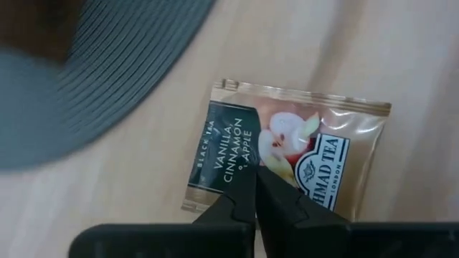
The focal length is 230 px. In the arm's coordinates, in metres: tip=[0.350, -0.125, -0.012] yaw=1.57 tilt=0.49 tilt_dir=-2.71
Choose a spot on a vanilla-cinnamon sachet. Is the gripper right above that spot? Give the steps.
Vanilla-cinnamon sachet: at (287, 153)
Where the gripper would land: (252, 171)
Gap right in the picture: about 0.015 m
Gap up in the picture: about 0.009 m
Picture right, in the arm's axes = (cos(yaw), sin(yaw)) = (cos(1.57), sin(1.57)) = (0.001, 1.000)
Picture up, in the arm's axes = (-sin(yaw), cos(yaw)) = (-1.000, 0.001)
Move = gap right * picture right + gap up * picture up = 0.015 * (0.001, 1.000) + 0.009 * (-1.000, 0.001) = (-0.009, 0.015) m
Goal = tip + move = (0.350, -0.125) + (-0.009, 0.015) = (0.341, -0.110) m
Length of the move = sqrt((-0.009)^2 + 0.015^2) = 0.017 m
Lined up (within 0.02 m)? 0.017 < 0.02, so yes
